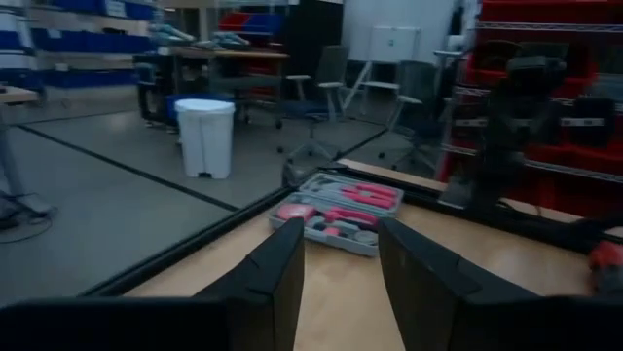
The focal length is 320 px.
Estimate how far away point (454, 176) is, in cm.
76.9
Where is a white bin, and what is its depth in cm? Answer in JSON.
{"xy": [204, 115], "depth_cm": 244.4}
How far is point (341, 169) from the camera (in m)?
0.80
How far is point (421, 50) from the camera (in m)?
4.79
